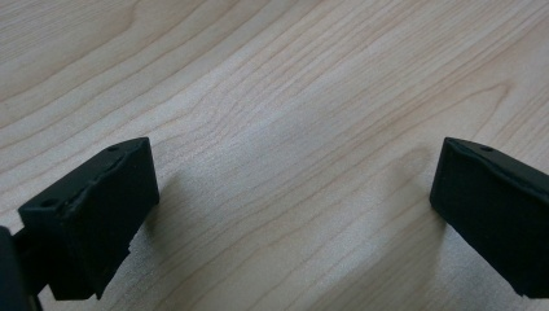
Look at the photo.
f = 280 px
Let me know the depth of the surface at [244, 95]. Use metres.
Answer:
0.112 m
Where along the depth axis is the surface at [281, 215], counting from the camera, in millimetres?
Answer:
94 mm
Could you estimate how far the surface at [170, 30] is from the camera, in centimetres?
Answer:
12.3 cm
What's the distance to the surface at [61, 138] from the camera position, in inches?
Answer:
4.0 in
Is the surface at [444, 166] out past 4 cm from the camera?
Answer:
yes
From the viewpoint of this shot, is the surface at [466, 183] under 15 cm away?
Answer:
yes
